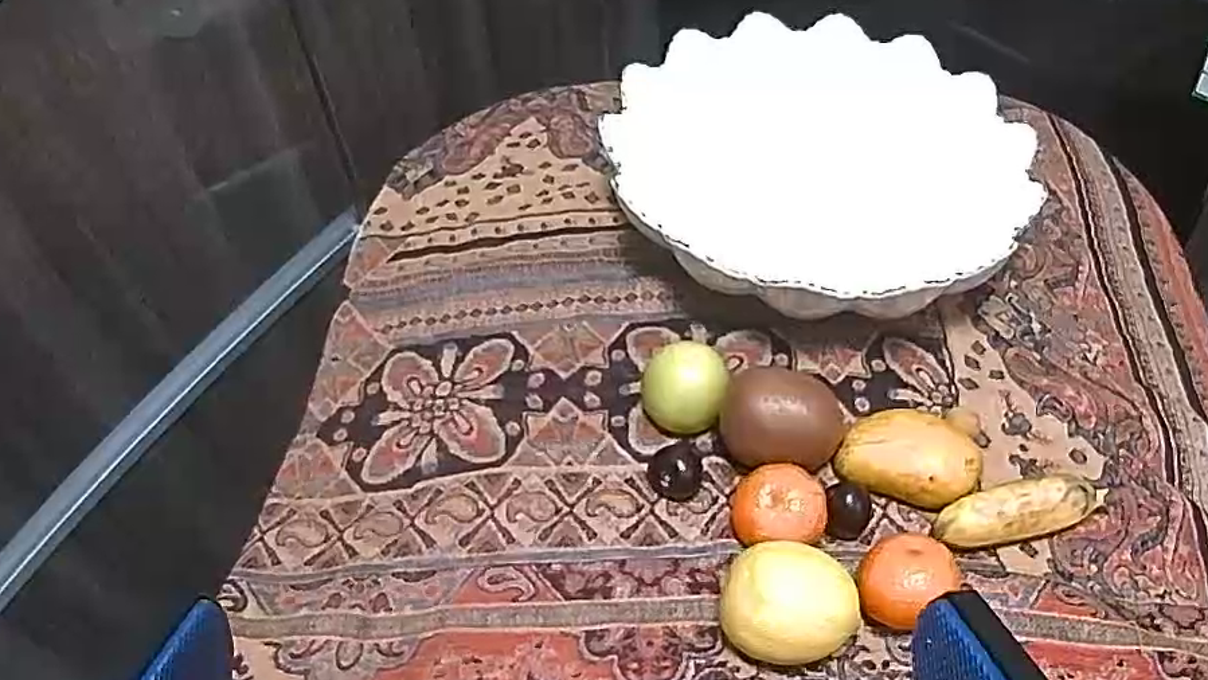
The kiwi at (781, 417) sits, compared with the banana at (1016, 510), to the left in the photo.
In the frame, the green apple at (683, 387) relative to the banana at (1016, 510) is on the left.
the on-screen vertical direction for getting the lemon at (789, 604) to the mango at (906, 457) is up
